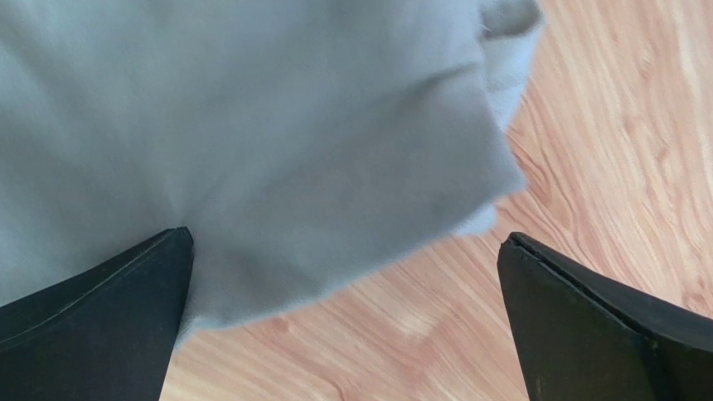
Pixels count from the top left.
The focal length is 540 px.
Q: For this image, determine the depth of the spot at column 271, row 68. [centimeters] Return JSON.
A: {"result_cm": 14.0}
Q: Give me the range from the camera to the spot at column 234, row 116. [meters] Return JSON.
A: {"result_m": 0.140}
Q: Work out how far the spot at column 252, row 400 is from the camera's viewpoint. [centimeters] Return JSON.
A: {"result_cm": 21.5}
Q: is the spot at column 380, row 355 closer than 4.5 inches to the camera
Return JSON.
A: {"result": false}
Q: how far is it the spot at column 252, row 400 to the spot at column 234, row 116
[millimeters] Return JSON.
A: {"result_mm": 127}
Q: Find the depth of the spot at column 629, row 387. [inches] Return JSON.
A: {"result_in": 3.2}
